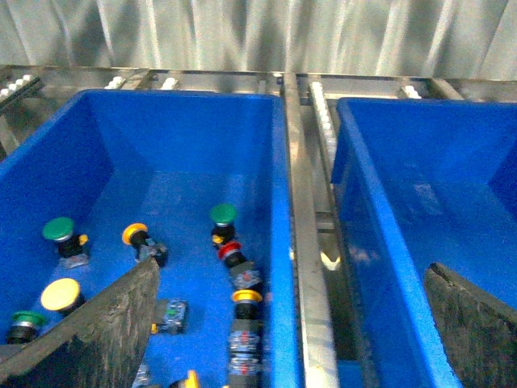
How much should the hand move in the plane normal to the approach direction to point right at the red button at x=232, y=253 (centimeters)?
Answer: left: 4.6 cm, down: 23.1 cm
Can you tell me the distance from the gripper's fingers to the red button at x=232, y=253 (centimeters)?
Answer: about 37.1 cm
